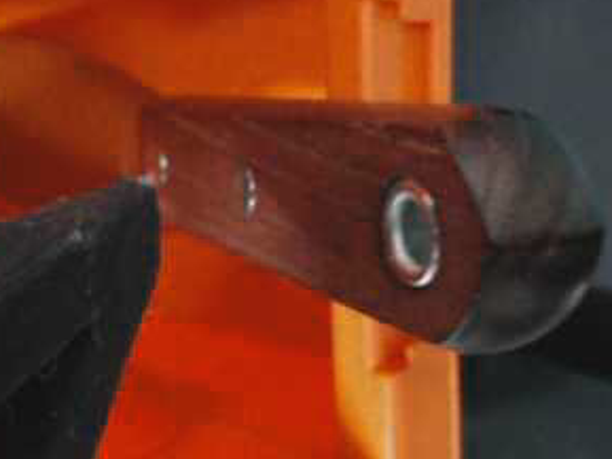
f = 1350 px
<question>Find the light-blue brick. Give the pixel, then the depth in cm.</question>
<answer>I'd need a view that shows the light-blue brick, and this one doesn't.</answer>
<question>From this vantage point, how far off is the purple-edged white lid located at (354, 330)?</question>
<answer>There isn't a purple-edged white lid in this view.</answer>
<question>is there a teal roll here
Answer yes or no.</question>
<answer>No</answer>
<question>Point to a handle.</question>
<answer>(301, 202)</answer>
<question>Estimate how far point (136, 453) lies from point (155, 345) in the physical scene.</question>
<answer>About 6 cm</answer>
